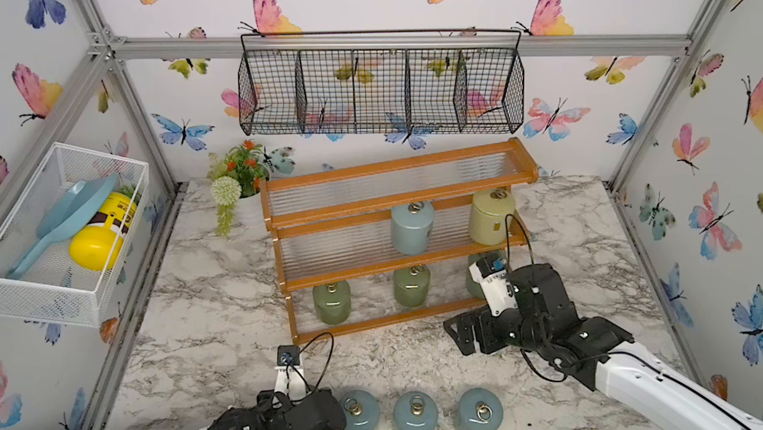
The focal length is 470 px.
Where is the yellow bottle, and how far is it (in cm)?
(98, 247), 71.0 cm
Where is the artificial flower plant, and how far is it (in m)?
(238, 171), 1.053 m
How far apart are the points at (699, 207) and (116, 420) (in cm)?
122.0
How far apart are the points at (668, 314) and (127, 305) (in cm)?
121.9
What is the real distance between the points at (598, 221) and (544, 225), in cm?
13.6
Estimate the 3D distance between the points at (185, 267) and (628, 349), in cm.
90.7
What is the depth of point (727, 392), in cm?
89.6
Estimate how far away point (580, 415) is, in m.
0.864
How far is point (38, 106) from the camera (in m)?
0.807
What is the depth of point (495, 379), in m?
0.911
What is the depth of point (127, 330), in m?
1.028
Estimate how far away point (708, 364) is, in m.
0.962
